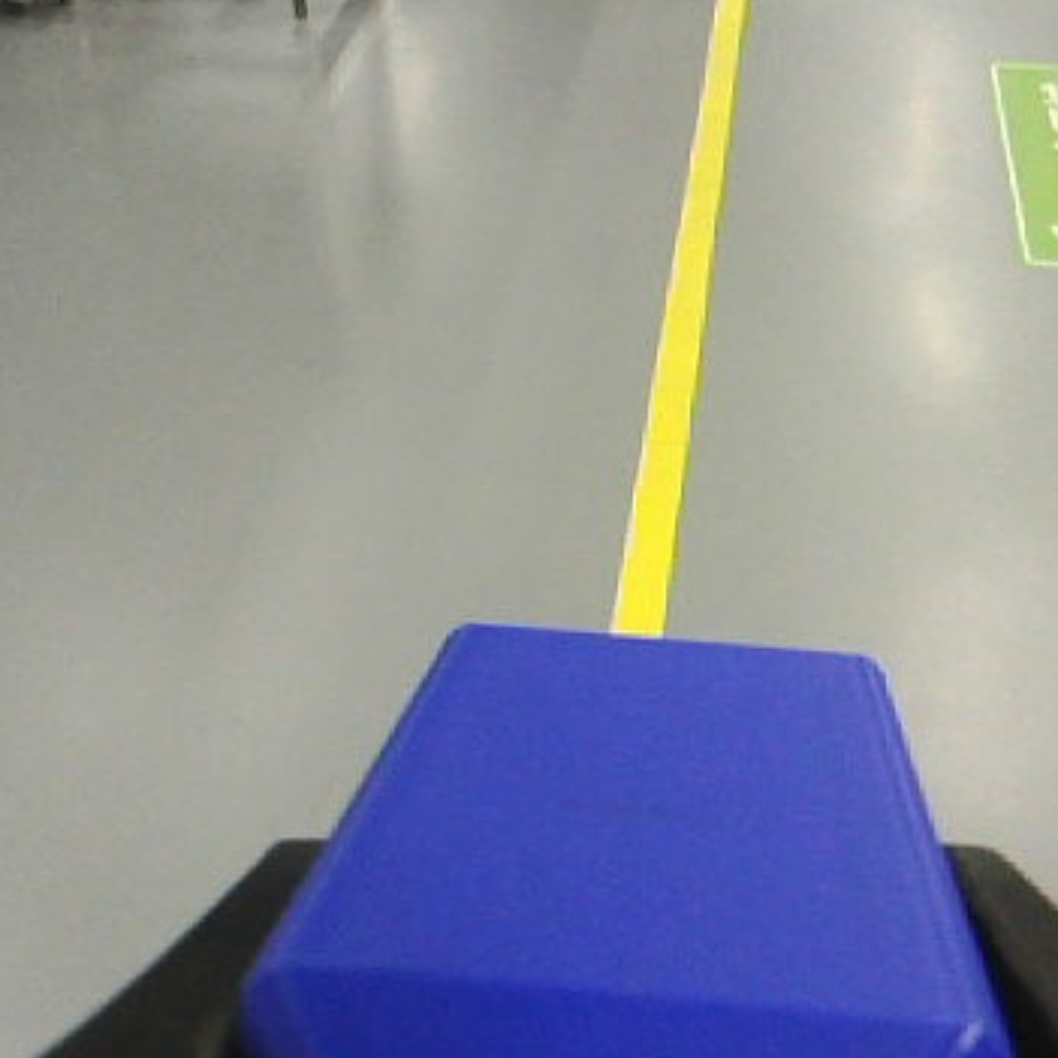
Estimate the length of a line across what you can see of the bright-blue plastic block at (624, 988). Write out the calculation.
Actual size ≈ 4.6 cm
Opposite edges: (245, 988), (993, 988)
Size in pixels = 993 - 245 = 748 px
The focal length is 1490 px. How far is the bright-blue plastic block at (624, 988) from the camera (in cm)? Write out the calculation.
Distance = focal length × actual size / size in pixels = 1490 × 4.6 / 748 = 9.2 cm
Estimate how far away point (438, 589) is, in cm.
162.8
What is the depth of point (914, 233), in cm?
228.4
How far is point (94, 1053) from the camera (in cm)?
8.7
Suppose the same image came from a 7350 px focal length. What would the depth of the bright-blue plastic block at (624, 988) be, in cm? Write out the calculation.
Distance = focal length × actual size / size in pixels = 7350 × 4.6 / 748 = 45.2 cm
